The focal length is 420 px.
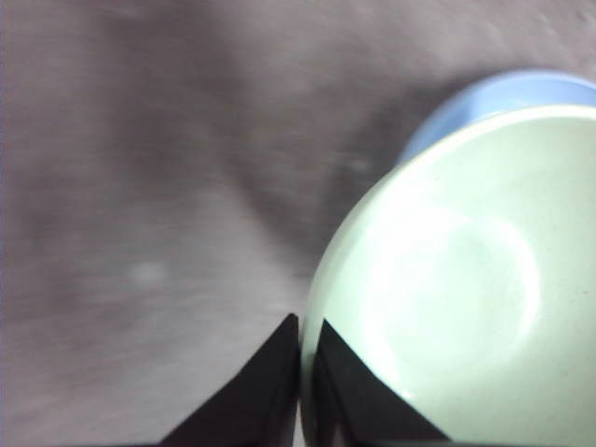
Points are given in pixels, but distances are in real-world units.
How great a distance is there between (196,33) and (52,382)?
191 millimetres

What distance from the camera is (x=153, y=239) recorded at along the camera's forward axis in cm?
22.0

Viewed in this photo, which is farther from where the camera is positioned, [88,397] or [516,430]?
[88,397]

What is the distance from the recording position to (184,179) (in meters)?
0.224

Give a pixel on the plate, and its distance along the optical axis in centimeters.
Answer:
(495,93), 23.8 centimeters

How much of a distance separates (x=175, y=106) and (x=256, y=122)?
0.043m

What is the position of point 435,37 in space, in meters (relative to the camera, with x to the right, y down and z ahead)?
(0.082, -0.110, 0.252)

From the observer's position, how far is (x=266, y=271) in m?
0.229

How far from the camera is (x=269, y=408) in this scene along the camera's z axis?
0.251 ft

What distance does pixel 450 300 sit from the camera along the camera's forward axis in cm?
13.9

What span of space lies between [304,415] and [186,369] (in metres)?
0.136

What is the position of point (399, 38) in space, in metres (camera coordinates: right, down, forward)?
(0.060, -0.108, 0.249)

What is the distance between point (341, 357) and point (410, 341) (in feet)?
0.169

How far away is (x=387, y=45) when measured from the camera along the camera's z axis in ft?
0.811

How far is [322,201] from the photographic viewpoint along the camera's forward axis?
236 mm

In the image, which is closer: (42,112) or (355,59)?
(42,112)

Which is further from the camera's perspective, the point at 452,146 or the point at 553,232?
the point at 553,232

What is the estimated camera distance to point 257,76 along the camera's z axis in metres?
0.233
